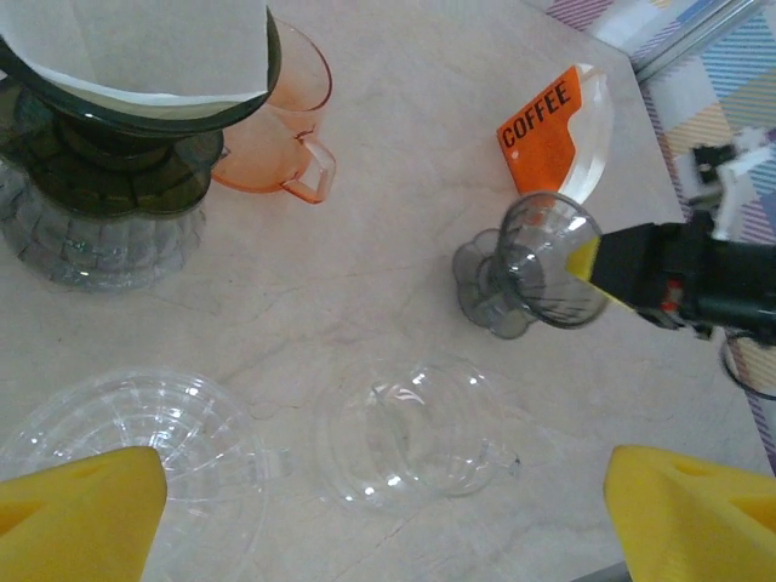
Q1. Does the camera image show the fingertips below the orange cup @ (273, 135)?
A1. Yes.

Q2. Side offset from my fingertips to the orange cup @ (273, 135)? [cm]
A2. The sideways correction needed to align the end effector with the orange cup @ (273, 135) is 8.5 cm to the left.

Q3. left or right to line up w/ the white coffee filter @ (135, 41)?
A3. With respect to the fingers, the white coffee filter @ (135, 41) is located on the left.

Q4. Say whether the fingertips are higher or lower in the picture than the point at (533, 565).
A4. In the picture, the fingertips appear higher than the point at (533, 565).

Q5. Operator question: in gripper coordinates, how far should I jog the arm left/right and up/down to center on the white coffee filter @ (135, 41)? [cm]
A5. To line the gripper up with the white coffee filter @ (135, 41) in its own frame, it should move 7.9 cm to the left and 7.8 cm up.

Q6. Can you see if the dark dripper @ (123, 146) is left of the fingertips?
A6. Yes

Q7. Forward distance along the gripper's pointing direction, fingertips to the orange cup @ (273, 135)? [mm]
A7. Ignoring sideways offset, the orange cup @ (273, 135) is ahead of the fingertips along the gripper's pointing direction by 324 mm.

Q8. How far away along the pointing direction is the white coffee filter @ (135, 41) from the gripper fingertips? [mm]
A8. Ignoring sideways offset, the white coffee filter @ (135, 41) is ahead of the fingertips along the gripper's pointing direction by 102 mm.

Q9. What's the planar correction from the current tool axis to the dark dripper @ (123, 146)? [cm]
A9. To line the gripper up with the dark dripper @ (123, 146) in its own frame, it should move 10.7 cm to the left and 4.1 cm up.

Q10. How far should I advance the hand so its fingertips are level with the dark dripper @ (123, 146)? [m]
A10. The approach-axis offset between the TCP and the dark dripper @ (123, 146) is 0.134 m.

